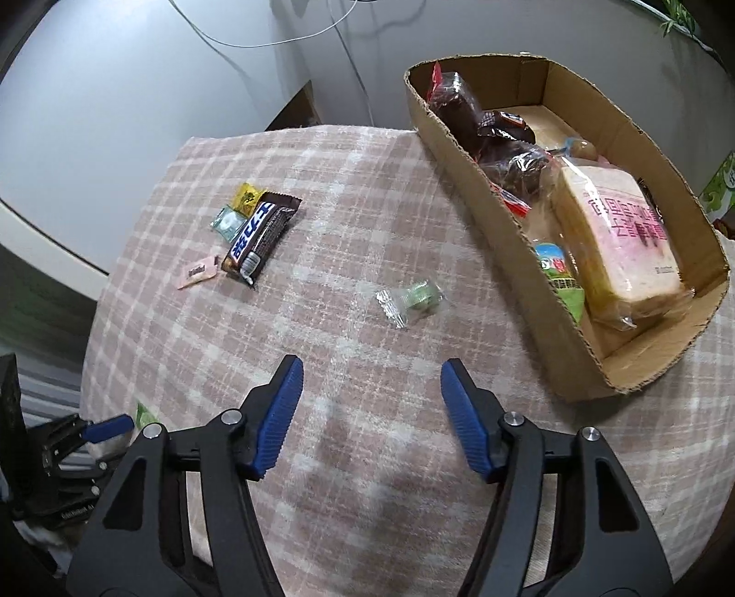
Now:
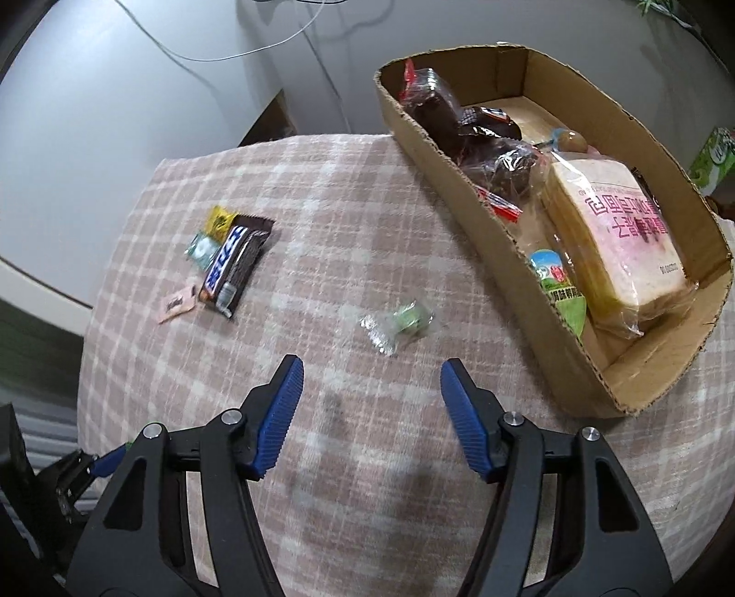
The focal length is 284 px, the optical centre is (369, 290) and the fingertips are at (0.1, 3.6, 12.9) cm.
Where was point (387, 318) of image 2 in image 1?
[400, 295]
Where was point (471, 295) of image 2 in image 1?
[479, 280]
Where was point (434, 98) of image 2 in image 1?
[458, 99]
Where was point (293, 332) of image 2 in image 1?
[311, 302]
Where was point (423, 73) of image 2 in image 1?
[449, 76]
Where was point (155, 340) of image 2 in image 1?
[173, 305]
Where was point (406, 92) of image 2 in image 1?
[432, 93]
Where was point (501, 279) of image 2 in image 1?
[508, 268]
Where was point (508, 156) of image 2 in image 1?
[522, 158]
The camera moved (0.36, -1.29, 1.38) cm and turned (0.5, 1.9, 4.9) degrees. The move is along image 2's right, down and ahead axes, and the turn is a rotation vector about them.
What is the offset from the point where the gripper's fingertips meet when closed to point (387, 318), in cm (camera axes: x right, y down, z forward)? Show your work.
Same point in image 1: (400, 295)
Lens distortion: small
Corrected for the turn = (400, 295) rotated by (-0.5, -1.9, -4.9) degrees = (391, 295)
Shift in y = 295 - 318 = -23 px
Pixels from centre = 295 - 290 = 5 px
Depth = (focal length * move down - pixels from centre * move ahead) / shift = (284 * (-1.29) - 5 * 1.38) / (-23) = (-366.36 - 6.9) / (-23) = -373.26 / (-23) = 16.2 cm
Right of the camera = (x - centre x) * depth / focal length = (387 - 369) * 16.2 / 284 = 1.0 cm
Down from the camera = (y - centre y) * depth / focal length = (318 - 290) * 16.2 / 284 = 1.6 cm
Offset = (right, down, depth) - fingertips = (1.0, 1.6, 16.2) - (0.1, 3.6, 12.9) = (0.9, -2.0, 3.3) cm
Would closing now pinch that exact spot? no
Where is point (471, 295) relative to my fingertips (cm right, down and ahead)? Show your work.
Same point in image 1: (479, 280)
Lens distortion: small
Corrected for the turn = (479, 280) rotated by (-0.5, -1.9, -4.9) degrees = (467, 274)
Shift in y = 274 - 295 = -21 px
Pixels from centre = 274 - 290 = -16 px
Depth = (focal length * move down - pixels from centre * move ahead) / shift = (284 * (-1.29) - (-16) * 1.38) / (-21) = (-366.36 - (-22.08)) / (-21) = -344.28 / (-21) = 16.4 cm
Right of the camera ≈ 6.2 cm
Down from the camera ≈ 0.3 cm
Offset = (right, down, depth) - fingertips = (6.2, 0.3, 16.4) - (0.1, 3.6, 12.9) = (6.1, -3.3, 3.5) cm
Would closing now pinch that exact spot? no
